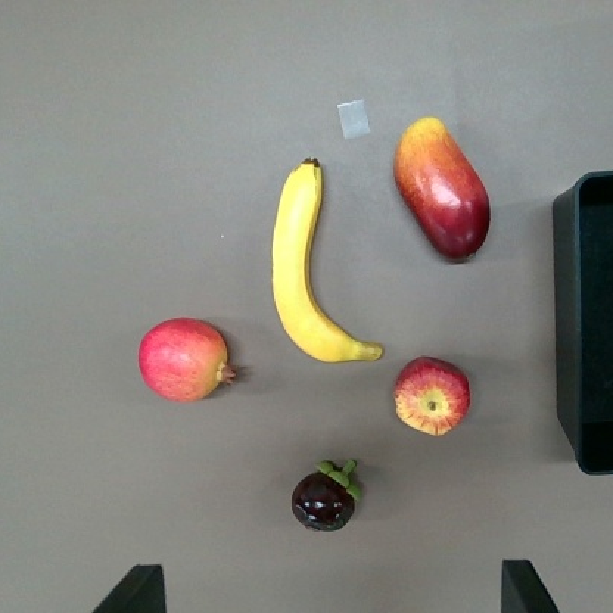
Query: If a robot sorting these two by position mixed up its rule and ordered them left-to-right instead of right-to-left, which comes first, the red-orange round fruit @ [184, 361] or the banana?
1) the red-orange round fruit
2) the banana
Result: 1
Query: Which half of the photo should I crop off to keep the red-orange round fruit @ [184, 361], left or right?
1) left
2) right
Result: 2
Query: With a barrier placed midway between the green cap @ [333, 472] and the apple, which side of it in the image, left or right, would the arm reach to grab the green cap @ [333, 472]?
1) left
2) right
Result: 1
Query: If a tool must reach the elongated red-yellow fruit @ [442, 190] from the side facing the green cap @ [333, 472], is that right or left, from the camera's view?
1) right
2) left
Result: 2
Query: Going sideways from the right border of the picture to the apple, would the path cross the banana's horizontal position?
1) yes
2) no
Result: 2
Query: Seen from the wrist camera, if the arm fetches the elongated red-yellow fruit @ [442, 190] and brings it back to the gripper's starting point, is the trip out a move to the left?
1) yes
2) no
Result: 2
